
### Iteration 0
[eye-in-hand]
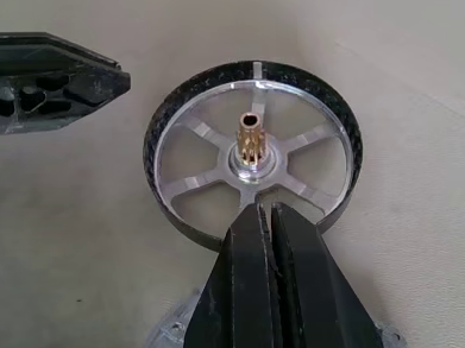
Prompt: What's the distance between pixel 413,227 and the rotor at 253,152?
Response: 66 mm.

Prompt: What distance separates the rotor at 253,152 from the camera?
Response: 187 mm.

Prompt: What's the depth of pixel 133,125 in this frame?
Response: 213 mm.


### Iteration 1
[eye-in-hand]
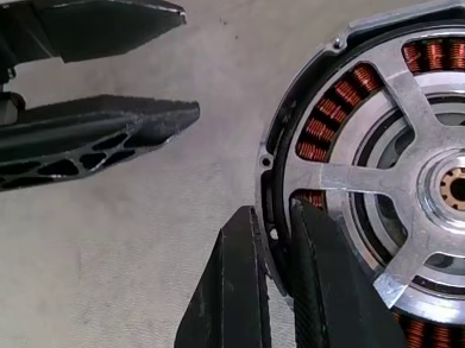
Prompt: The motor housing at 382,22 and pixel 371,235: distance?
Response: 47 mm.

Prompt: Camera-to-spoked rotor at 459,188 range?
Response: 97 mm.

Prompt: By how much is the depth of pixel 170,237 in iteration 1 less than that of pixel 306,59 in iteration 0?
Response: 54 mm.

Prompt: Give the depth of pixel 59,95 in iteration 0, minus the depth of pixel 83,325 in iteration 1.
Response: -38 mm.

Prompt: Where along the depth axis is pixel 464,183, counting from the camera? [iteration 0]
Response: 187 mm.

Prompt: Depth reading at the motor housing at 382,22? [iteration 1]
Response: 101 mm.

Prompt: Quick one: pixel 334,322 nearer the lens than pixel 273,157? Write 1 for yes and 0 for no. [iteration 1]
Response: 1

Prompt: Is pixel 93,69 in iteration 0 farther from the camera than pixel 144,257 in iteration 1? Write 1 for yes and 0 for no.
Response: 0

